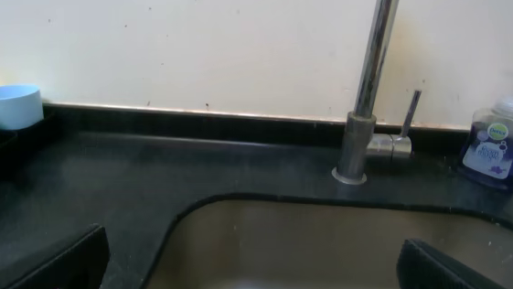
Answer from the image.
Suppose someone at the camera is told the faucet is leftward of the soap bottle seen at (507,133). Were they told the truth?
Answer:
Yes
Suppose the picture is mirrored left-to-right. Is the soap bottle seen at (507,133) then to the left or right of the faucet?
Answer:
Left
